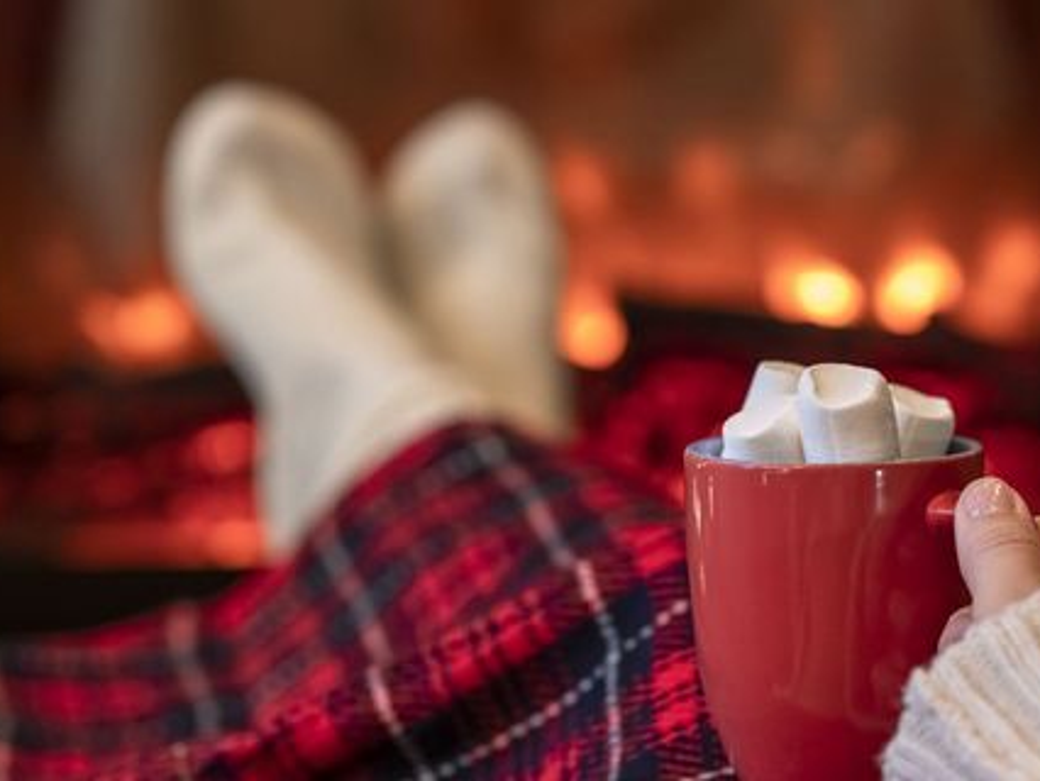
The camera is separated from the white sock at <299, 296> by 1.356 meters.
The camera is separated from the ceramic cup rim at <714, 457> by 0.704 meters.
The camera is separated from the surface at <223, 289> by 1.399 meters.
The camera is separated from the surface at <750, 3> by 1.605 meters.
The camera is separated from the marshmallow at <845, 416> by 0.684 meters.
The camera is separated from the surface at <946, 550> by 0.690 meters.
